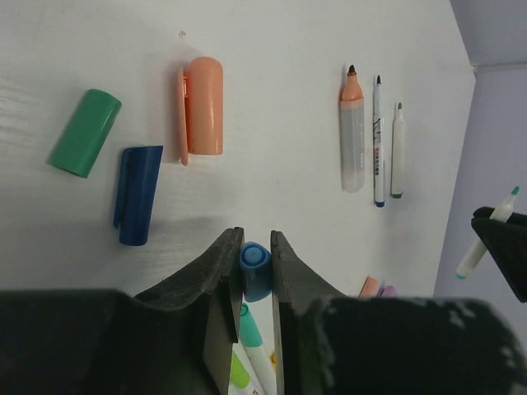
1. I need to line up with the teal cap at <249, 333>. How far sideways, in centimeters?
Left by 0.6 centimetres
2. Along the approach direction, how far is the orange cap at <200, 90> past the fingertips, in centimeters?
3.6 centimetres
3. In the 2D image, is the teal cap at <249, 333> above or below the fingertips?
Below
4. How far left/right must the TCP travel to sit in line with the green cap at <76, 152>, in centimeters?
Left by 6.0 centimetres
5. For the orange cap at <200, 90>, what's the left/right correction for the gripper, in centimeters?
Left by 2.3 centimetres
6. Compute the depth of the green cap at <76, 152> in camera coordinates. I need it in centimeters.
10.8 centimetres
